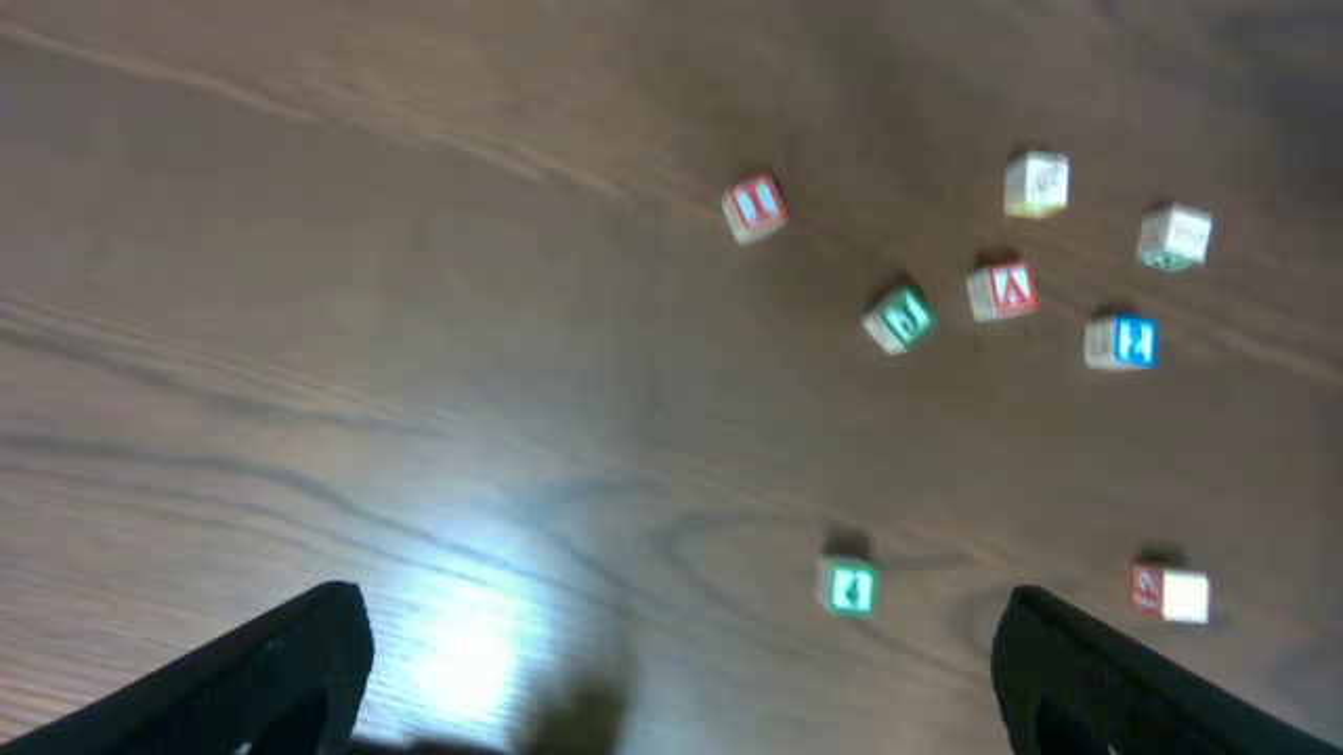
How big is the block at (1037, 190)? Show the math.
True size ≈ 4.3 cm
Edges: (1037, 152), (1037, 217)
Size in pixels = 217 − 152 = 65 px
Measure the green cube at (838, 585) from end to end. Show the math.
True size ≈ 3.6 cm
Edges: (816, 584), (875, 589)
Size in pixels = √((875 − 816)² + (589 − 584)²) = 59 px
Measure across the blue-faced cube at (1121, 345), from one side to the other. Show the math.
True size ≈ 3.5 cm
Edges: (1121, 315), (1121, 368)
Size in pixels = 368 − 315 = 53 px
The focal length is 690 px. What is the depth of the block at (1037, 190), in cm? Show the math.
Distance from the camera = focal length × true size ÷ size in pixels = 690 × 4.3 ÷ 65 = 45.6 cm
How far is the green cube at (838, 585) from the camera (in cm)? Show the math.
Distance from the camera = focal length × true size ÷ size in pixels = 690 × 3.6 ÷ 59 = 42.1 cm
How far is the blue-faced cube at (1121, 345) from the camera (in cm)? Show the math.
Distance from the camera = focal length × true size ÷ size in pixels = 690 × 3.5 ÷ 53 = 45.6 cm
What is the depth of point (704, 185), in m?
0.469
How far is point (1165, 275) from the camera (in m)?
0.488
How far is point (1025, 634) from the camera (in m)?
0.088
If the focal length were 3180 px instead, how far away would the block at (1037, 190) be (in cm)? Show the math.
Distance from the camera = focal length × true size ÷ size in pixels = 3180 × 4.3 ÷ 65 = 210.4 cm
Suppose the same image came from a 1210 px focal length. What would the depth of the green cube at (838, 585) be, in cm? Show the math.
Distance from the camera = focal length × true size ÷ size in pixels = 1210 × 3.6 ÷ 59 = 73.8 cm
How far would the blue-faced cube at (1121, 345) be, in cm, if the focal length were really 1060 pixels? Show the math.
Distance from the camera = focal length × true size ÷ size in pixels = 1060 × 3.5 ÷ 53 = 70.0 cm
